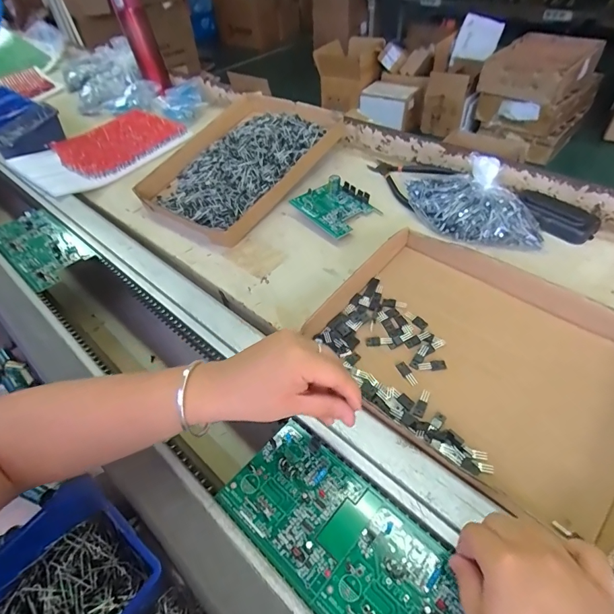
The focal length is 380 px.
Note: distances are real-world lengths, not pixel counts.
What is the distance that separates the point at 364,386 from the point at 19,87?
1.715 meters

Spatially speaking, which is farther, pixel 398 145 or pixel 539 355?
pixel 398 145

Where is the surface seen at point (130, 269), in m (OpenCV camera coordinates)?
(-0.254, -0.054, 0.551)

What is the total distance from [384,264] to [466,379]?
0.572 feet

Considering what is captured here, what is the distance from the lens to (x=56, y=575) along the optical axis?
0.315 m

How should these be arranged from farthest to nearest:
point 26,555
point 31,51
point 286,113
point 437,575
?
point 31,51
point 286,113
point 26,555
point 437,575

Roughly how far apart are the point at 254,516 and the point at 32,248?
56.4cm

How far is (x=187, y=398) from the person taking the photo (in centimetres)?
28.9

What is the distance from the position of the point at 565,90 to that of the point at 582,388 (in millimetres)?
2617

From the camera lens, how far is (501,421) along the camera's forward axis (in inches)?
14.47

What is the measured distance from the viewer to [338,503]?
1.053 ft

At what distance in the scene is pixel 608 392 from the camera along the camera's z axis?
1.205 feet

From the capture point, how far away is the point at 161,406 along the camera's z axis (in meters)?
0.298

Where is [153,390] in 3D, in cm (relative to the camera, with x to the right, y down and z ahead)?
(-11.9, 6.5, 29.6)

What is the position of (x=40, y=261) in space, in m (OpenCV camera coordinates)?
(-0.417, -0.071, 0.595)

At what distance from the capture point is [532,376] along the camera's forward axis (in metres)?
0.387

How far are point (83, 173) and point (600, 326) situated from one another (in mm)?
944

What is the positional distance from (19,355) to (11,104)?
3.015 ft

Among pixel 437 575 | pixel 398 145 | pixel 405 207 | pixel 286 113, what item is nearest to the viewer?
pixel 437 575

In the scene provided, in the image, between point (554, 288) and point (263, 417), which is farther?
point (554, 288)

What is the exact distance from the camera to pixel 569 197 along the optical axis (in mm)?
531

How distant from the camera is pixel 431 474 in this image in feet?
1.050

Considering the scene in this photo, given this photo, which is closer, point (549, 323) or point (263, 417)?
point (263, 417)
